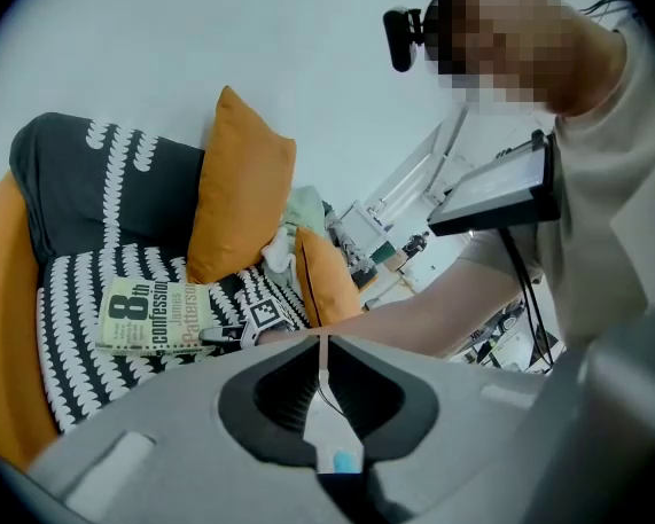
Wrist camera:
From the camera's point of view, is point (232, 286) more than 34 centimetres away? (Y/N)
Y
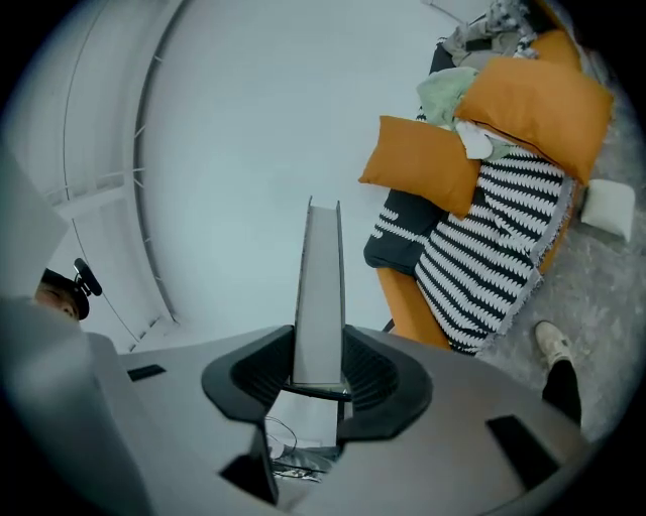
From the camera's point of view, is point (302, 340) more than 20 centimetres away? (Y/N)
N
